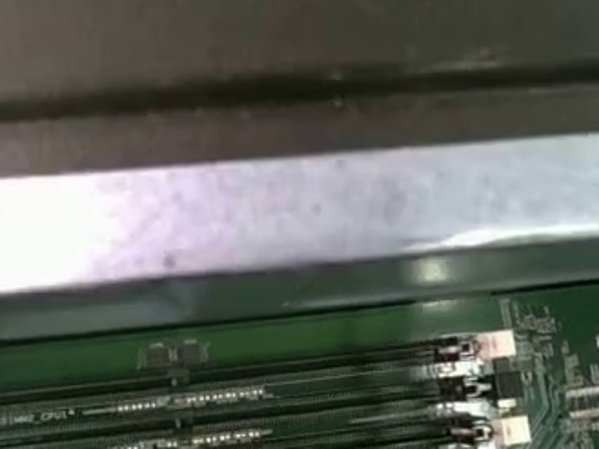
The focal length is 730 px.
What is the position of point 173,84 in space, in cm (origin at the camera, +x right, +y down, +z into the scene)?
(-0.7, -0.8, 4.1)

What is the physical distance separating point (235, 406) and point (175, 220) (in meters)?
0.149

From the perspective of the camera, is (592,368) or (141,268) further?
(592,368)

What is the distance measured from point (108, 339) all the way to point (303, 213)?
151 millimetres

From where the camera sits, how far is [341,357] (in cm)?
18.8

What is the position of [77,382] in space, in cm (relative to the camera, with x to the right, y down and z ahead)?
(-5.6, 4.0, 17.8)

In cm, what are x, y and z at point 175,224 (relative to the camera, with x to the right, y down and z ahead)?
(-0.7, 0.0, 4.1)

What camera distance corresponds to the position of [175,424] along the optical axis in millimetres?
179

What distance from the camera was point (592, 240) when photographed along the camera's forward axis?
1.83 inches

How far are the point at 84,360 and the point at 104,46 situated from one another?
152mm

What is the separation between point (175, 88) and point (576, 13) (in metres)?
0.026

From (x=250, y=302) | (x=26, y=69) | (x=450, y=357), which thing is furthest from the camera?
(x=450, y=357)

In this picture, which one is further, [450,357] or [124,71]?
[450,357]

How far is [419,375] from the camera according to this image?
0.623 ft

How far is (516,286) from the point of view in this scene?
0.196m

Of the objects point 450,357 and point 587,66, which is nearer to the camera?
point 587,66

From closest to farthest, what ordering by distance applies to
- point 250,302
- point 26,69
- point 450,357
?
point 26,69 < point 250,302 < point 450,357

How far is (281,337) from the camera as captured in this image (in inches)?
7.40

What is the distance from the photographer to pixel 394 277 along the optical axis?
0.163 m

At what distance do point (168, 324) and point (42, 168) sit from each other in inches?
5.79

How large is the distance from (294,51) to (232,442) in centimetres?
15.3

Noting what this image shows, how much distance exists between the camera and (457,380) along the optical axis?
0.188 metres

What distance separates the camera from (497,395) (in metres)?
0.178
